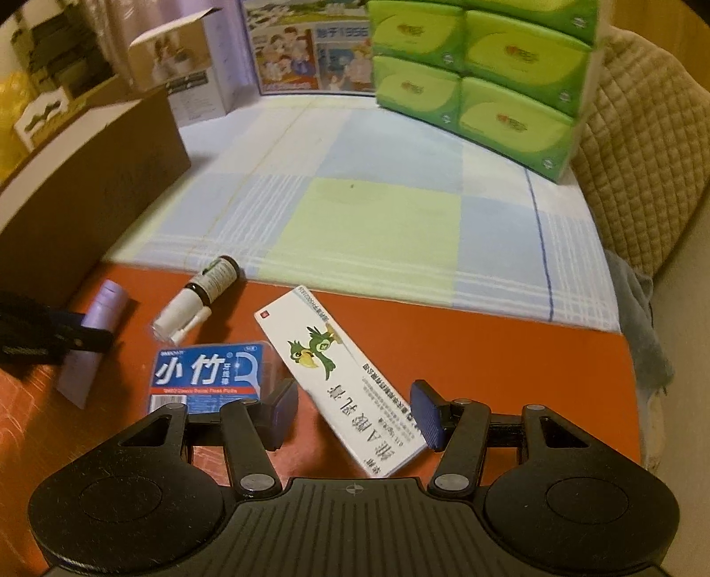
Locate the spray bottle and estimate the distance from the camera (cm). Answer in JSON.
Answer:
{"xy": [200, 298], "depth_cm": 21.1}

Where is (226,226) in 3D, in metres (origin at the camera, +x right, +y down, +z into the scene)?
(-0.122, -0.075, 0.289)

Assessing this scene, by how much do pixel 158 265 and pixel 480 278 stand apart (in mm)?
281

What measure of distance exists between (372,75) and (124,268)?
411mm

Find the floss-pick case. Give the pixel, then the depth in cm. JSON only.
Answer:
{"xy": [209, 373], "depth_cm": 17.6}

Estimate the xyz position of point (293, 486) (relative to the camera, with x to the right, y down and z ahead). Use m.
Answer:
(-0.012, 0.035, 0.057)

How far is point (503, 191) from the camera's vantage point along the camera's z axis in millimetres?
291

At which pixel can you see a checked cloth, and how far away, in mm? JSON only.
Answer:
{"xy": [377, 222], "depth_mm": 275}

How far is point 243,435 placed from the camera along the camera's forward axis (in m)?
0.076

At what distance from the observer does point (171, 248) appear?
28.1cm

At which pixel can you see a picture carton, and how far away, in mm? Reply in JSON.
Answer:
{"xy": [306, 58], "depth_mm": 396}

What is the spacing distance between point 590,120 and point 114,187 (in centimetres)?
65.9

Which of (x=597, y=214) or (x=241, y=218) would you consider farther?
(x=597, y=214)

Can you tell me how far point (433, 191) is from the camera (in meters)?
0.295

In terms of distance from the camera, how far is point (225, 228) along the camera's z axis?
11.30 inches

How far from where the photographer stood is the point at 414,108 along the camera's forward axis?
1.190ft

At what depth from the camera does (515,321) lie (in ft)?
0.708

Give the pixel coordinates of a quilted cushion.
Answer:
(635, 147)

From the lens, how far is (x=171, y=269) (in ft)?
0.873

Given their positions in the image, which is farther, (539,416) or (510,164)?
(510,164)

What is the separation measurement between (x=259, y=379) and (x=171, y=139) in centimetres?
32.2

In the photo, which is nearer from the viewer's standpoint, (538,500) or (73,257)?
(538,500)

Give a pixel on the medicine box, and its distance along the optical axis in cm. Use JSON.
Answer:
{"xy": [342, 382], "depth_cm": 17.5}
